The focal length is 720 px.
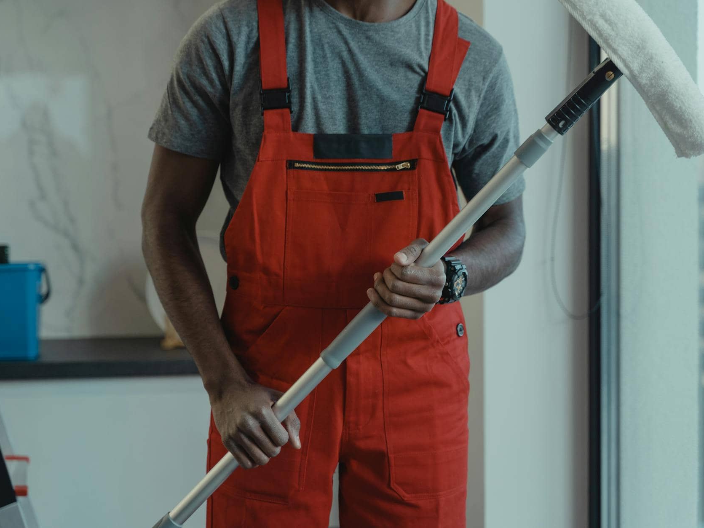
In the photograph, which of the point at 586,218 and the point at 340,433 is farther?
the point at 586,218

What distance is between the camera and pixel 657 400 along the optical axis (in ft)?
4.74

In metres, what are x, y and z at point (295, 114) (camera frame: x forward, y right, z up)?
(0.92, -0.07, 0.19)

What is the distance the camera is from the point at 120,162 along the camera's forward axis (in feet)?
7.08

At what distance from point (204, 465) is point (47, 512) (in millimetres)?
385

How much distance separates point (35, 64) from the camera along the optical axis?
2122mm

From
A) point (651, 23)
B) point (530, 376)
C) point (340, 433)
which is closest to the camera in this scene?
point (651, 23)

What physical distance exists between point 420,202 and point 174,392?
1097 millimetres

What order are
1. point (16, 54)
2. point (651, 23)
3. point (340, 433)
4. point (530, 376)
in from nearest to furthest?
point (651, 23)
point (340, 433)
point (530, 376)
point (16, 54)

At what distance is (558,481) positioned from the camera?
1.67 meters

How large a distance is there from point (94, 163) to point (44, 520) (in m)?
1.00

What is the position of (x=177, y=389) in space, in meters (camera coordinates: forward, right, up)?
(1.78, -0.43, -0.31)

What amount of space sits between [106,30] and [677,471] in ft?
6.22

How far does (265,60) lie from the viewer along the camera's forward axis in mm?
885

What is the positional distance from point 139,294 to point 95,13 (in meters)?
0.84

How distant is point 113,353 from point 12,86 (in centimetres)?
88

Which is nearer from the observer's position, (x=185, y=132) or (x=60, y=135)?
(x=185, y=132)

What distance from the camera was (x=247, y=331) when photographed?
92cm

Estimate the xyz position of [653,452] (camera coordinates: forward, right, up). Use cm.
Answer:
(147, 62, -38)

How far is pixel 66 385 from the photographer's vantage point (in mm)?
1755

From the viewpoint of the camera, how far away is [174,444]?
1.79 m

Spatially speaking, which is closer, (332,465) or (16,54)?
(332,465)

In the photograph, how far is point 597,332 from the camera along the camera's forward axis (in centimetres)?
160
